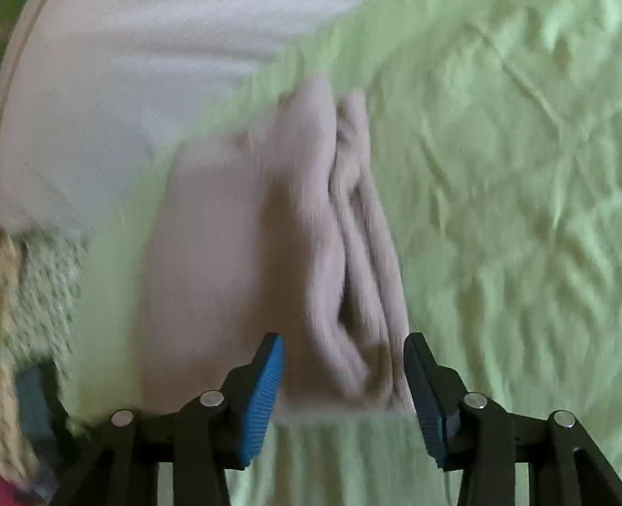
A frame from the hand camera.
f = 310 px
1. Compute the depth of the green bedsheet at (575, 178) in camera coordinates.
roughly 11.1 centimetres
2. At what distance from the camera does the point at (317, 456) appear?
roughly 14.5 centimetres
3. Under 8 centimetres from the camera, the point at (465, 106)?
no
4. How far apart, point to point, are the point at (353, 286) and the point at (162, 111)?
roughly 36.1 centimetres
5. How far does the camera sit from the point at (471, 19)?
roughly 18.9 centimetres
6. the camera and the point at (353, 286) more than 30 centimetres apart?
no
